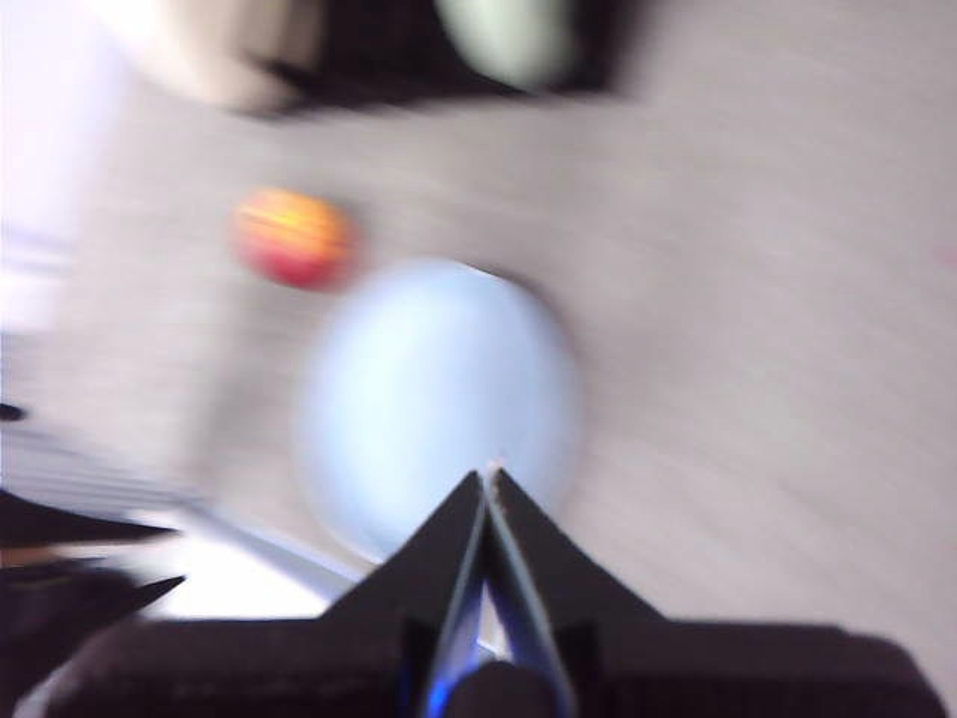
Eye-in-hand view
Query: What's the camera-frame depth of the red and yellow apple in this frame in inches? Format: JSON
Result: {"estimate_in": 19.6}
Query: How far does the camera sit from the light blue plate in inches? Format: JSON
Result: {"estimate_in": 19.0}
